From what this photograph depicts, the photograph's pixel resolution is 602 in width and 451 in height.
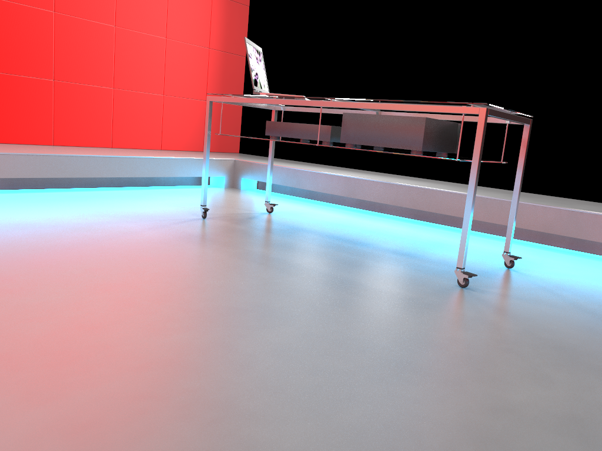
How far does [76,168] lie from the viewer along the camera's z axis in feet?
11.3

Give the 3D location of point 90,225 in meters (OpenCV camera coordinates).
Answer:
(-1.01, 0.00, 2.49)

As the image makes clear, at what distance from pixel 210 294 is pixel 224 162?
2.90 m

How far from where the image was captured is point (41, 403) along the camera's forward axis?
945 millimetres

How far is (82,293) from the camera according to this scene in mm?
1544

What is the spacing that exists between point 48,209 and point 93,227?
50 centimetres

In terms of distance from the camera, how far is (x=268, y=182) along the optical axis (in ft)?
10.9

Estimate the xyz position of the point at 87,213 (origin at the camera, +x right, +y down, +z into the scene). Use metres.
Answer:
(-1.14, -0.06, 2.78)

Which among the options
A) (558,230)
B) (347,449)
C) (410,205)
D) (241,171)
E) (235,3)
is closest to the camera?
(347,449)

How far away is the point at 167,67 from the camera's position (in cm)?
474

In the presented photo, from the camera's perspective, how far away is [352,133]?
2.43 metres

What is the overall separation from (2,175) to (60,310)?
6.96ft

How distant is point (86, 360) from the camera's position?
1.12 meters

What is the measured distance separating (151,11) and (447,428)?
4.47 metres

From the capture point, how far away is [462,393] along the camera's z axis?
1.13 meters

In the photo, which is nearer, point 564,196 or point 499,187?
point 564,196

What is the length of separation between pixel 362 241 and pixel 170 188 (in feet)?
6.60

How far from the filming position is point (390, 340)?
1.40 metres

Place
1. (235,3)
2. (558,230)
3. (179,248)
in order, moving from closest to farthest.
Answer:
(179,248)
(558,230)
(235,3)

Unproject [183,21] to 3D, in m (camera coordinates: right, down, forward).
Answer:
(-1.08, -1.87, 4.78)

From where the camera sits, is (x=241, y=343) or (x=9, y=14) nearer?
(x=241, y=343)

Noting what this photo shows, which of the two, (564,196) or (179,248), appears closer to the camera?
(179,248)

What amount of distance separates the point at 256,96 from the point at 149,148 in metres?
2.42
